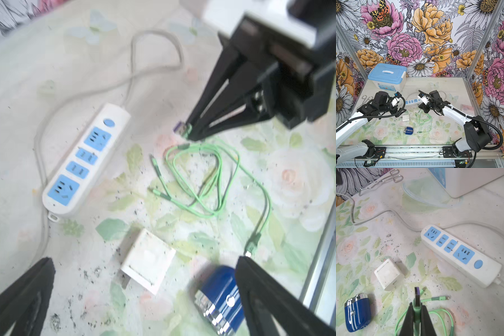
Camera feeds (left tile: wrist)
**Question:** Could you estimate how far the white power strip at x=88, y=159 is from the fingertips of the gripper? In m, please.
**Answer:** 0.224 m

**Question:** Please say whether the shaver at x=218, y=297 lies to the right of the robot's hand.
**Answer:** Yes

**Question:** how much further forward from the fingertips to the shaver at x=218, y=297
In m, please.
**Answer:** 0.074 m

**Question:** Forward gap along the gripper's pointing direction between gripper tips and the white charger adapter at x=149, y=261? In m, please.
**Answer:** 0.101 m

